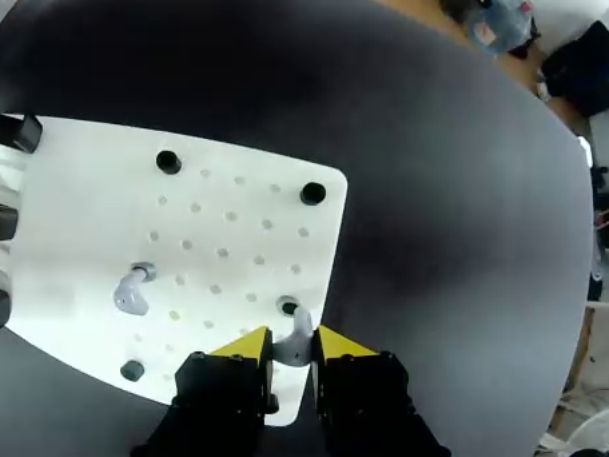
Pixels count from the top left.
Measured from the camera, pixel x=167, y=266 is 13.9 cm away.
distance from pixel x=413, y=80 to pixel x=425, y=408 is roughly 24.9 cm
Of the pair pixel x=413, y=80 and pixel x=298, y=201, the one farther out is pixel x=413, y=80.
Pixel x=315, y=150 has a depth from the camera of 16.6 cm.
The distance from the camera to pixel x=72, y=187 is 13.0 cm.
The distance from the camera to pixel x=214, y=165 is 14.8 cm.
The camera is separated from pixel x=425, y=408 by 16.6 cm.
